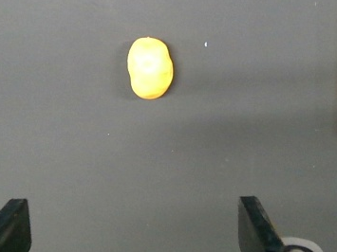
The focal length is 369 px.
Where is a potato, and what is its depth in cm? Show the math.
Location: (150, 68)
Opposite edges: (151, 37), (151, 99)
Apparent span = 99 - 37 = 62 px
Actual span: about 9.4 cm
Distance = focal length * actual span / apparent span = 369 * 9.4 / 62 = 55.9 cm
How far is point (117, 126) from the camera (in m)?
0.618
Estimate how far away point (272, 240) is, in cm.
11.6
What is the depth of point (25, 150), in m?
0.631
